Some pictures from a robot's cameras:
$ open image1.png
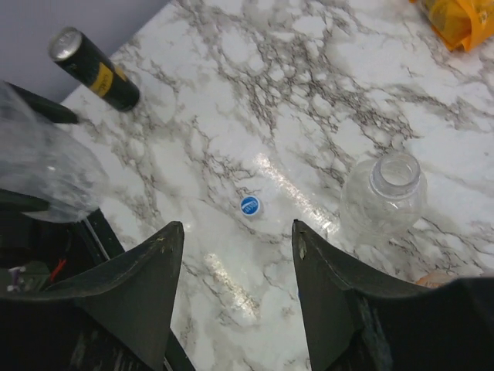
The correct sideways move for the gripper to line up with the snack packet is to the right.
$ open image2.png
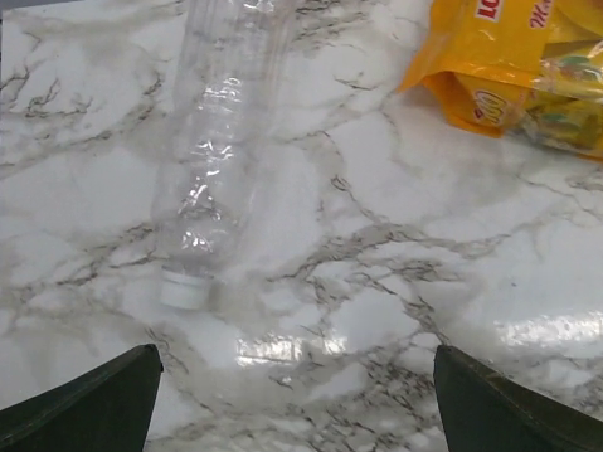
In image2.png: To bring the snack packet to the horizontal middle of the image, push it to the left.
